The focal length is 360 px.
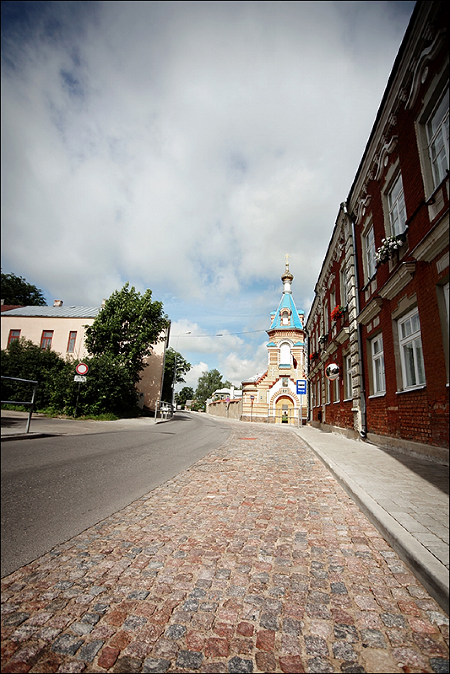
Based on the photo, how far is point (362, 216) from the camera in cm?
1066

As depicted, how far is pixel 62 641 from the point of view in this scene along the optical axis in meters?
1.63

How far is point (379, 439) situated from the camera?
9031 millimetres

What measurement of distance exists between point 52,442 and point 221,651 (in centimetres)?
128

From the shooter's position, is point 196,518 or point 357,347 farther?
point 357,347

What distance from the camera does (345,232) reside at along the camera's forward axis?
12422 mm

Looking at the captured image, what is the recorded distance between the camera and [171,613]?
204 centimetres

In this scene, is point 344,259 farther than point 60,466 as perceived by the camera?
Yes

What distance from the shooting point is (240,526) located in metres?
3.54

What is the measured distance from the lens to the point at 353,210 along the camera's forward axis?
11430 millimetres

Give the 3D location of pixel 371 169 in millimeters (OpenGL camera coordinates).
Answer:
(3297, 3781, -8094)

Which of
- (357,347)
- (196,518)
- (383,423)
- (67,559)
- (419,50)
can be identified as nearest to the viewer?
(419,50)

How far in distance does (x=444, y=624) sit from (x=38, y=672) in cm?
196

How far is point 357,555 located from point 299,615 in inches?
43.4

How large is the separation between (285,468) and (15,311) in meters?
6.70

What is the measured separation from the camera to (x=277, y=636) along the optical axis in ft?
6.02

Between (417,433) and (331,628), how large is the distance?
227 centimetres

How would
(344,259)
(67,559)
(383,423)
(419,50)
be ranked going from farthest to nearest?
(344,259), (383,423), (67,559), (419,50)

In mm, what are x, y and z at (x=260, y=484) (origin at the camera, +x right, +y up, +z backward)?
(546, -2250, -5465)

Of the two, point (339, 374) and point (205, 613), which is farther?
point (339, 374)

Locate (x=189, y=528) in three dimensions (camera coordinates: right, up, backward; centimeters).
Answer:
(-35, -186, -348)

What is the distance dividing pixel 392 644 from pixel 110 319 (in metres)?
2.27

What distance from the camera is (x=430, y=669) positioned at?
57.4 inches
